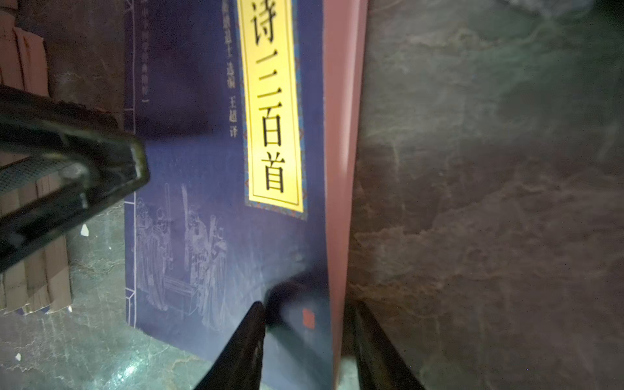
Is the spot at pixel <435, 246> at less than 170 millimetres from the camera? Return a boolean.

True

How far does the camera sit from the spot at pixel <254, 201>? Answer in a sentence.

Measured from the camera, the spot at pixel <254, 201> is 95 millimetres away.

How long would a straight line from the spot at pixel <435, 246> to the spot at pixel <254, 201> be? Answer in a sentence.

Measured in 3D, the distance from the spot at pixel <435, 246> to the spot at pixel <254, 201> is 77 millimetres.

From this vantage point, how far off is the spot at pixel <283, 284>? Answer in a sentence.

In camera coordinates, the spot at pixel <283, 284> has a depth of 91 millimetres.

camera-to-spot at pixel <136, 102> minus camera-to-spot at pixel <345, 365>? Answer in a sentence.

The camera's distance to the spot at pixel <136, 102> is greater than its distance to the spot at pixel <345, 365> by 20 millimetres.

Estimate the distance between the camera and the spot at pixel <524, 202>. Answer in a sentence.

Measured from the camera, the spot at pixel <524, 202> is 79 millimetres away.

